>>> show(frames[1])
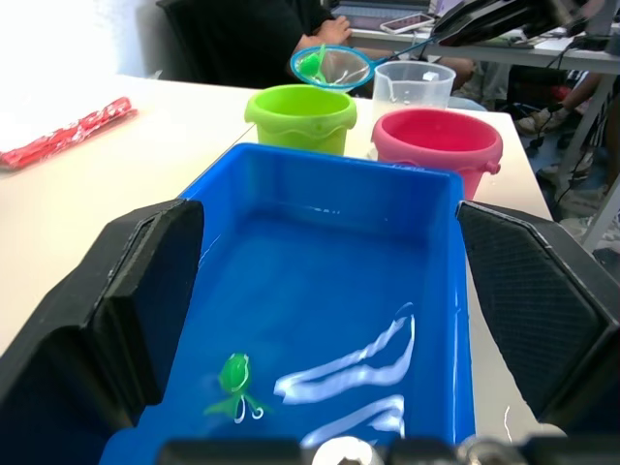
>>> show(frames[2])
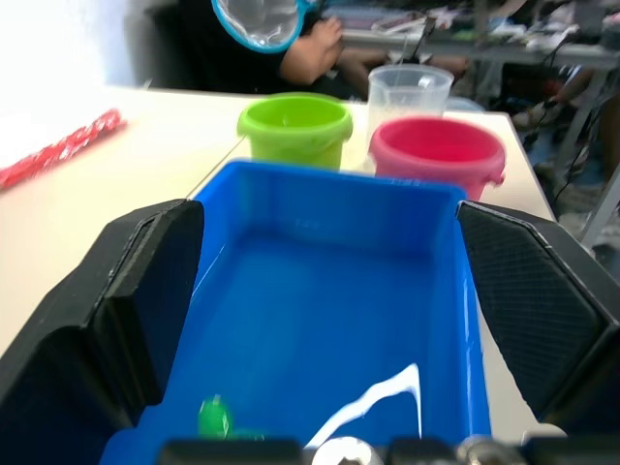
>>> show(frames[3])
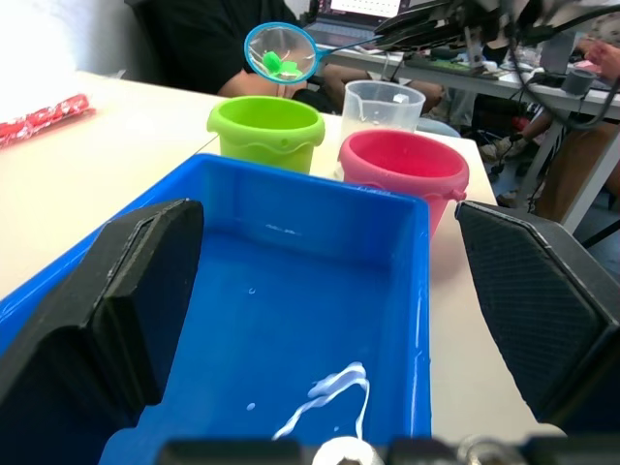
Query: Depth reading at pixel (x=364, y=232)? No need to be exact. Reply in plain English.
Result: The depth is 12 inches.
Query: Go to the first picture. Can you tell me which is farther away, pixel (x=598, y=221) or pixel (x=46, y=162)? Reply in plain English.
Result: Pixel (x=598, y=221), I'd say.
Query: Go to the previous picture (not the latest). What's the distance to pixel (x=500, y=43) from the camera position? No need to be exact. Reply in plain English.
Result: About 40 inches from the camera.
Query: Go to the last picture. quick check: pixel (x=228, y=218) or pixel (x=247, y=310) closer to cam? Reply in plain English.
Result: It's pixel (x=247, y=310).
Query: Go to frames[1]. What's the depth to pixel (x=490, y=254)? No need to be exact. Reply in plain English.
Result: Close to 3 inches.
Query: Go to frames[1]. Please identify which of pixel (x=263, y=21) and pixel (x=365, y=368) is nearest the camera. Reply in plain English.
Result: Pixel (x=365, y=368), it seems.
